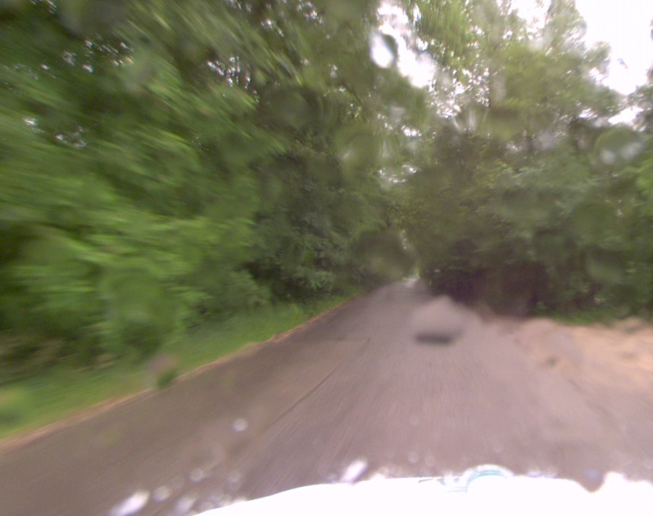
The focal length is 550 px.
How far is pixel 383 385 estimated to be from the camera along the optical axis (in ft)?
24.6

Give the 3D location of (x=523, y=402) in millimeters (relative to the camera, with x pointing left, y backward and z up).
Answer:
(-2333, -6059, -1690)

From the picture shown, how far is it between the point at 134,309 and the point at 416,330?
7.90m

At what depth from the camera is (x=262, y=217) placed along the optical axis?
19116 mm

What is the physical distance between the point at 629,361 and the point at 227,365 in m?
7.00

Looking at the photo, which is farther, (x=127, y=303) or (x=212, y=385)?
(x=212, y=385)

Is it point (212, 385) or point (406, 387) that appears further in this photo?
point (212, 385)

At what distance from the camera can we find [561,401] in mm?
6056

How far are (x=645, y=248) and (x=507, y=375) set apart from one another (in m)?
12.0

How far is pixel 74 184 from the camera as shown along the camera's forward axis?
736cm

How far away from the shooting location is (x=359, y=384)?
763 cm

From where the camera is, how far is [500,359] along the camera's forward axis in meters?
9.25

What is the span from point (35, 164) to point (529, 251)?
1331cm

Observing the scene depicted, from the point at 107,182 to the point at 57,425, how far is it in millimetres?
3994

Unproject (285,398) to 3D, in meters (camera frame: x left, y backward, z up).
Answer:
(0.43, -7.12, -1.75)

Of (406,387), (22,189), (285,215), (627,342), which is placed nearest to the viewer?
(22,189)

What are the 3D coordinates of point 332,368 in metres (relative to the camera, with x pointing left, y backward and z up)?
(-0.19, -9.05, -1.78)

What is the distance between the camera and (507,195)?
18.1m

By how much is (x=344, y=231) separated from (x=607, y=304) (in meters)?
11.3

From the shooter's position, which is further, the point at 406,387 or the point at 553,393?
the point at 406,387

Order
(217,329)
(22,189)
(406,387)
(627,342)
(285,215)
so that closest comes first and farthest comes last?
1. (22,189)
2. (406,387)
3. (627,342)
4. (217,329)
5. (285,215)

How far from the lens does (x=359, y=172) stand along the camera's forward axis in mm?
23639

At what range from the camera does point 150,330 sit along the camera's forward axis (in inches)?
357
